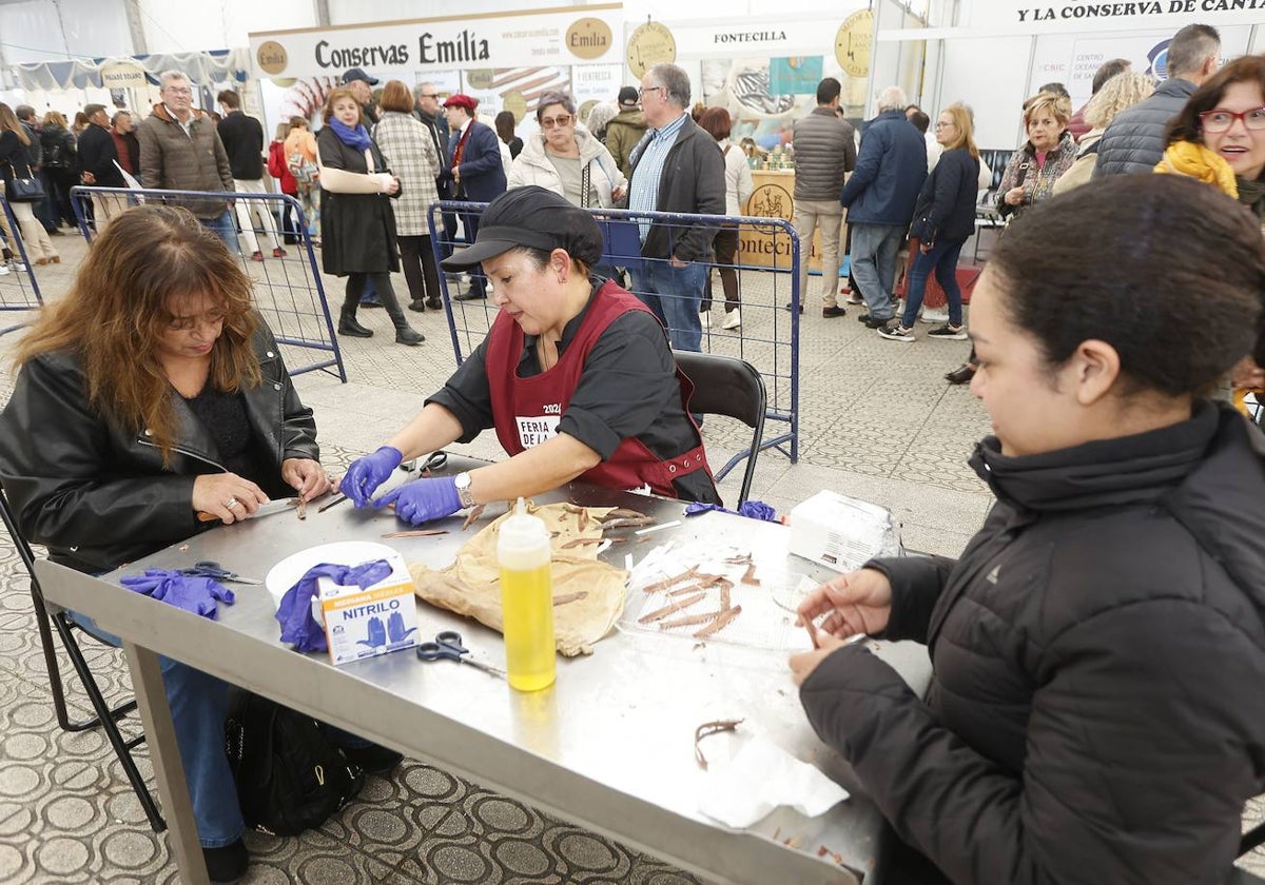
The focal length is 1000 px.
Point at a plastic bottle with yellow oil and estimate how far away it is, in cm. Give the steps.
Position in the image: (526, 600)
Opposite edges: (519, 498), (531, 690)
Size in pixels = sqrt((531 - 519)^2 + (690 - 498)^2) = 192 px
Physical size: about 25.8 cm
Distance = focal length * physical size / size in pixels = 1000 * 25.8 / 192 = 134.4 cm
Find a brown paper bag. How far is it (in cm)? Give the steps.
Position in the image: (568, 567)
Opposite edges: (411, 574), (626, 579)
Size in pixels = sqrt((626 - 411)^2 + (579 - 574)^2) = 215 px
Physical size: about 35.0 cm
Distance = focal length * physical size / size in pixels = 1000 * 35.0 / 215 = 162.8 cm
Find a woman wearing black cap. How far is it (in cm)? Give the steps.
Position in the image: (549, 377)
Opposite edges: (500, 498), (599, 229)
Size in pixels = sqrt((599 - 500)^2 + (498 - 229)^2) = 287 px
Physical size: about 61.2 cm
Distance = focal length * physical size / size in pixels = 1000 * 61.2 / 287 = 213.2 cm
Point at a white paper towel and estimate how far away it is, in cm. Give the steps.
Position in the image: (765, 785)
Opposite edges: (703, 789), (847, 790)
Size in pixels = sqrt((847 - 703)^2 + (790 - 789)^2) = 144 px
Physical size: about 17.6 cm
Distance = focal length * physical size / size in pixels = 1000 * 17.6 / 144 = 122.2 cm
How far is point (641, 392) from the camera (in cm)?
209.5
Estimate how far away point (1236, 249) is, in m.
1.040
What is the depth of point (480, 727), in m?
1.348
